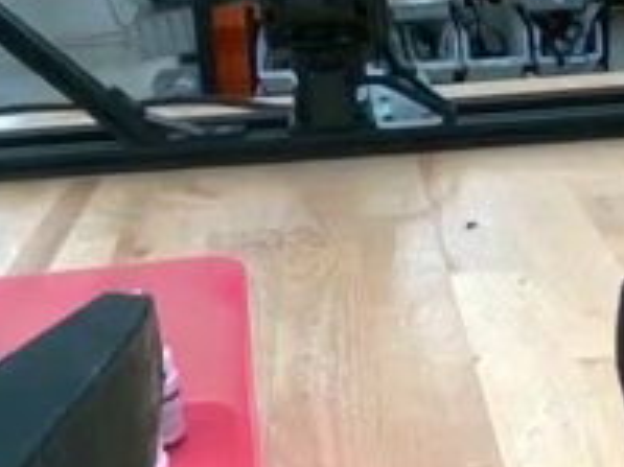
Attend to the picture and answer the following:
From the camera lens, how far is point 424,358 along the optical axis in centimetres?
47.9

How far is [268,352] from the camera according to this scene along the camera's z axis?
49.4 centimetres

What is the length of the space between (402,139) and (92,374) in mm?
696

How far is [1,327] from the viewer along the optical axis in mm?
529

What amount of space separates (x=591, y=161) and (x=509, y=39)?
2.299 metres

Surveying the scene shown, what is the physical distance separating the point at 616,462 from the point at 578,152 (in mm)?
381

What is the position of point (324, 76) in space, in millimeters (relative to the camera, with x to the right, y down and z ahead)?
(9, -117, 748)

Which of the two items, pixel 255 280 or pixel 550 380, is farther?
pixel 255 280

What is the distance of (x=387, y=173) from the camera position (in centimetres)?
72.2

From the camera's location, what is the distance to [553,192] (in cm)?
66.2

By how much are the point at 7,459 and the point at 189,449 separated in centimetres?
36.6

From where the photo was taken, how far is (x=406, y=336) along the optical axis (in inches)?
19.65

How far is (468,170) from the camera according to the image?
0.711m

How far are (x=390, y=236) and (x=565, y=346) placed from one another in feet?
0.513

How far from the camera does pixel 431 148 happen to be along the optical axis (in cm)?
76.1

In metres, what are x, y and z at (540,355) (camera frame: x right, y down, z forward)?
(0.105, 0.055, 0.476)

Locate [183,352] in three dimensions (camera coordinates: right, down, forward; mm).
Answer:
(-62, 57, 498)

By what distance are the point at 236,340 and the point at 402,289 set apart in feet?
0.317

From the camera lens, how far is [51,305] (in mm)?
535
